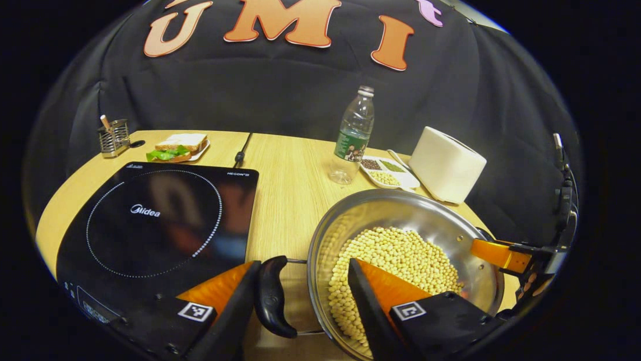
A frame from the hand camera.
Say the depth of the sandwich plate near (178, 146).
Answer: About 29.4 cm from the camera.
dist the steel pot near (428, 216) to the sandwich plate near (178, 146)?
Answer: I'd say 47.7 cm.
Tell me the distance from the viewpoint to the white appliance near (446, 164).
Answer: It's about 34.5 cm away.
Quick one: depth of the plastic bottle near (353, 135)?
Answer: 29.8 cm.
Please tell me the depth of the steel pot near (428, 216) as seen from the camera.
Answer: Close to 24.3 cm.
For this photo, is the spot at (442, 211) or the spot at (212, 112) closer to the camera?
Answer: That's the spot at (442, 211).
